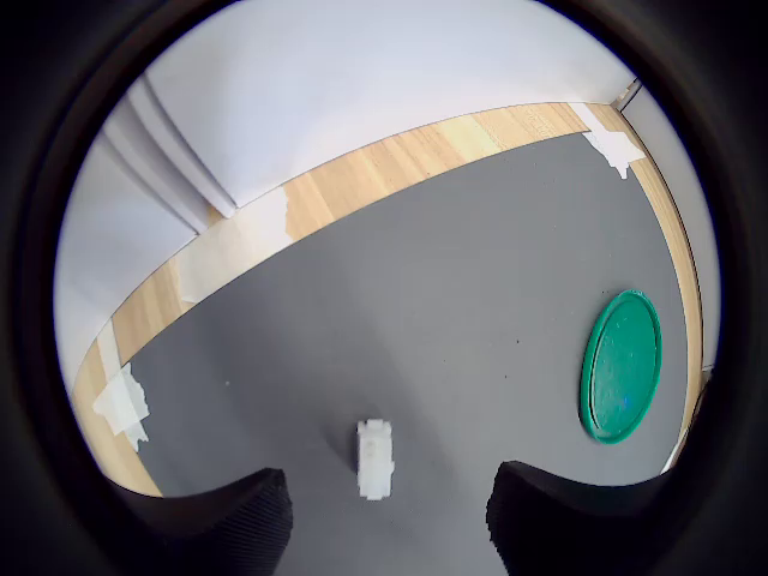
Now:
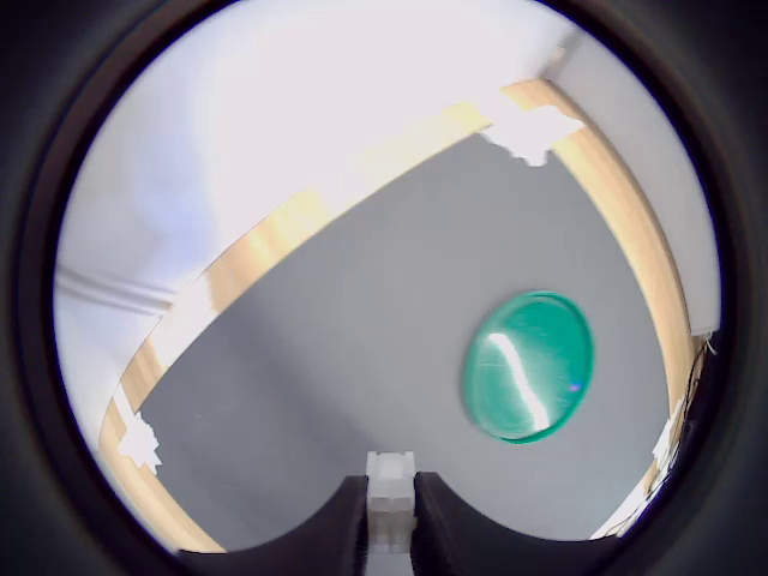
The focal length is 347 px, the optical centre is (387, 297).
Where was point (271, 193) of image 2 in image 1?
[403, 113]
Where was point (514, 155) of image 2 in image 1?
[609, 163]
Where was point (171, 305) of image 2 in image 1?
[221, 219]
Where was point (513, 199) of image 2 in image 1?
[610, 198]
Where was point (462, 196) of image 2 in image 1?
[576, 181]
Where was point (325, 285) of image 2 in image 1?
[451, 229]
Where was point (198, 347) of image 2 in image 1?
[250, 281]
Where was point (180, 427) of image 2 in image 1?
[189, 394]
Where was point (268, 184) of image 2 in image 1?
[408, 99]
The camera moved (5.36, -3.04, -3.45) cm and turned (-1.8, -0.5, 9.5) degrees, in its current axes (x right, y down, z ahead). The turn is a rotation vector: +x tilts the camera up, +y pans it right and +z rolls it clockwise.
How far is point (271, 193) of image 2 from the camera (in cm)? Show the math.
Same point in image 1: (403, 113)
Lens distortion: too large to triangulate
Depth by eye ≈ 15.8 cm
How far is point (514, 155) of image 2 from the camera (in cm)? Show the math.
Same point in image 1: (609, 163)
Lens distortion: too large to triangulate
Depth by eye ≈ 18.7 cm
